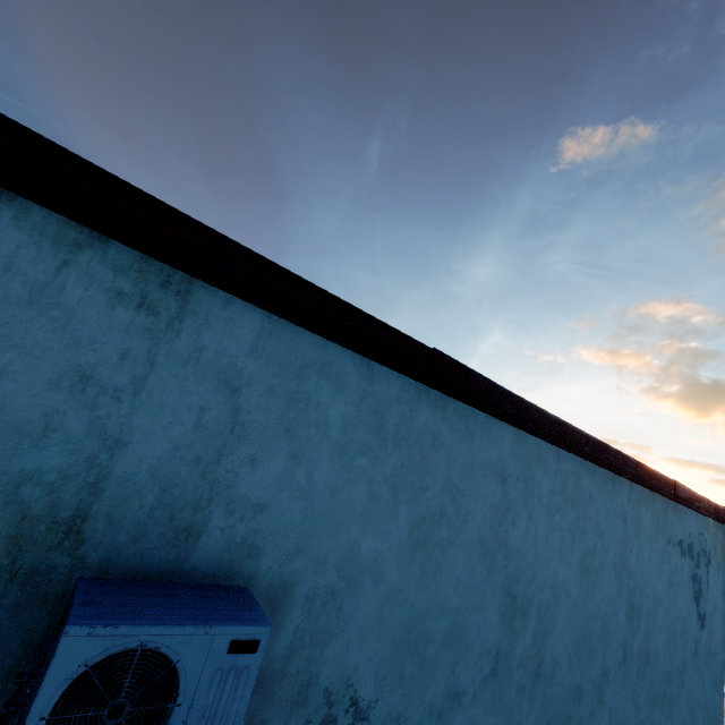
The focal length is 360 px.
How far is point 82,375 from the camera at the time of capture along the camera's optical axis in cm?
165

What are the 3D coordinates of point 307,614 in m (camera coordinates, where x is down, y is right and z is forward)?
(1.51, -0.33, 2.17)

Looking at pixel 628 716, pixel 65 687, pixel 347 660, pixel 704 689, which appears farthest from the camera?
pixel 704 689

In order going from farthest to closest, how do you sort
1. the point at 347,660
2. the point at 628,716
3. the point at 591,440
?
the point at 628,716 → the point at 591,440 → the point at 347,660

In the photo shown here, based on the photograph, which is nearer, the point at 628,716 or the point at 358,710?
the point at 358,710

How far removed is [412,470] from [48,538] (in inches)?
80.8

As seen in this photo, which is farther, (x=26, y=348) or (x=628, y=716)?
(x=628, y=716)

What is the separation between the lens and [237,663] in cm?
154

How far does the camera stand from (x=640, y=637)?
4527mm

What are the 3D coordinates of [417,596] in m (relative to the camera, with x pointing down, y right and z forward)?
(1.70, 0.40, 2.63)

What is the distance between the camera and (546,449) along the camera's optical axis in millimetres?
3635

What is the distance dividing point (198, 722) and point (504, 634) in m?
2.68

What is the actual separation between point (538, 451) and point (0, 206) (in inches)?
163

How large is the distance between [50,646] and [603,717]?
17.5ft

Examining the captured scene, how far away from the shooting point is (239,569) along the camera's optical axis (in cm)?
197

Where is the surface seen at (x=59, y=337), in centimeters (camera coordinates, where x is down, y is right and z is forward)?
(-11, -135, 161)

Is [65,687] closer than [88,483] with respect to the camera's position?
Yes

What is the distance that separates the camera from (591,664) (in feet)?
12.7

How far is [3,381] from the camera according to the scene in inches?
59.2

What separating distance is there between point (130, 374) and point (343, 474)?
134 centimetres

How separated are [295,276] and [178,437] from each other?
109 centimetres

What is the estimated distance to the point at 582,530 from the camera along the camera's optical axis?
12.9 ft

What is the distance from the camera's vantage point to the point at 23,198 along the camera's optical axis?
1.57 metres
